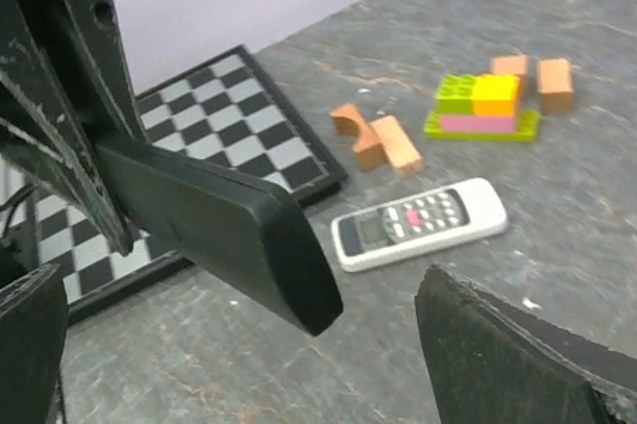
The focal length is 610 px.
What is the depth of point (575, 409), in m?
0.077
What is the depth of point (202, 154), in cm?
64.2
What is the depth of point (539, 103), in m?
0.549
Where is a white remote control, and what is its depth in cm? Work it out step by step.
Location: (447, 217)
Edge pixels: (336, 246), (500, 202)
Apparent size = √((500 − 336)² + (246 − 202)²) = 170 px
Actual size ≈ 13.2 cm
Depth = focal length × actual size ÷ apparent size = 610 × 13.2 ÷ 170 = 47.4 cm
